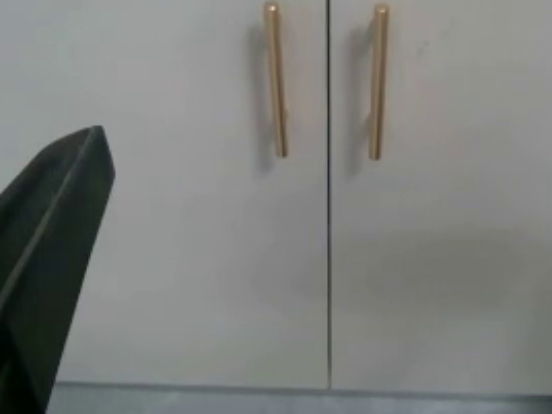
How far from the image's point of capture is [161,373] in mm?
984

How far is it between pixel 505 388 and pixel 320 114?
1.883ft

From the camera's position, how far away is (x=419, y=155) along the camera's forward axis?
0.646 metres

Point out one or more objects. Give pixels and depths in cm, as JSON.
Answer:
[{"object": "cabinet doors", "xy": [151, 126], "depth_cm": 64.4}]

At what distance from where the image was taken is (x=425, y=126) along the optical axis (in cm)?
61.9

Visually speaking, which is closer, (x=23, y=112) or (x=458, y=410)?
(x=23, y=112)

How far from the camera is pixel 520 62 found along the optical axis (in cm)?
55.7

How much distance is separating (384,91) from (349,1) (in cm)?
7.9

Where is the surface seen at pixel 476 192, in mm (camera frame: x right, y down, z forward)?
(204, -15, 677)

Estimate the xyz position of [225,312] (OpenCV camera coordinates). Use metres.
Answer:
(-0.062, 0.131, 0.866)

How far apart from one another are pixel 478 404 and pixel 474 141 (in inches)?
24.41

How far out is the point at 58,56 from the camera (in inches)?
23.22

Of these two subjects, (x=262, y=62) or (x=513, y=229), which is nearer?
(x=262, y=62)

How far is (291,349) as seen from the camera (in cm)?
92.7

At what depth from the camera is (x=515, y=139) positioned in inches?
24.43

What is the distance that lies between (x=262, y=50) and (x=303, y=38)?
37 mm

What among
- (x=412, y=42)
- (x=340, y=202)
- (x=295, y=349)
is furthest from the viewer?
(x=295, y=349)

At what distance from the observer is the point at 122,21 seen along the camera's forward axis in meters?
0.559
